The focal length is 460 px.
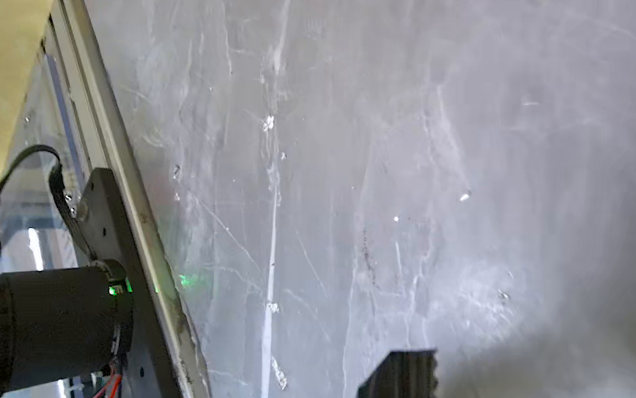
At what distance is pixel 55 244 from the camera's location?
1.490 ft

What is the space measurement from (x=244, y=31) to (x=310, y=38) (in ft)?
0.180

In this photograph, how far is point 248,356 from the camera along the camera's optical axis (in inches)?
9.30

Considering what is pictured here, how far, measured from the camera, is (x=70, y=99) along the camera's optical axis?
43.8 cm

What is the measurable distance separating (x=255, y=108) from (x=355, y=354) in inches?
4.92

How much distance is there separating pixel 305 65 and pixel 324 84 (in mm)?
17

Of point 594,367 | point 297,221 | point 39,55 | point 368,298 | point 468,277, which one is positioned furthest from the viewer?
point 39,55

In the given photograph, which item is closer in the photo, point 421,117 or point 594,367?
point 594,367

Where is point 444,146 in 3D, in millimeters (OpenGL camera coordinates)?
(45, 17, -156)

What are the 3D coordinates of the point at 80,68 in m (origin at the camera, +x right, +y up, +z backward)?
(-0.201, 0.106, -0.429)

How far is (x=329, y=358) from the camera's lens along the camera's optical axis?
0.634 feet

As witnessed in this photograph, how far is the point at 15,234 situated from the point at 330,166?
48.2cm

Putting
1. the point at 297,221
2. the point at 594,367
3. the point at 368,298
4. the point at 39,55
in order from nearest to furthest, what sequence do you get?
the point at 594,367 < the point at 368,298 < the point at 297,221 < the point at 39,55

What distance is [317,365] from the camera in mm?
199

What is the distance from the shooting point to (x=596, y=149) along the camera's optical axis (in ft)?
0.391

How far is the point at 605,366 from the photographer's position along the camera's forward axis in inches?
4.56

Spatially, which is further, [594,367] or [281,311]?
[281,311]

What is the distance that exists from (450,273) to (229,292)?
13.6 centimetres

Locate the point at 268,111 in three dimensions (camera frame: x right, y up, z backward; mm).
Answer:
(-22, 41, -233)

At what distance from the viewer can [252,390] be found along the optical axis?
23.3 centimetres

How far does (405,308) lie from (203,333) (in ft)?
0.466

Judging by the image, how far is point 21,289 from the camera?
285 mm

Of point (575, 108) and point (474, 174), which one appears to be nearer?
point (575, 108)
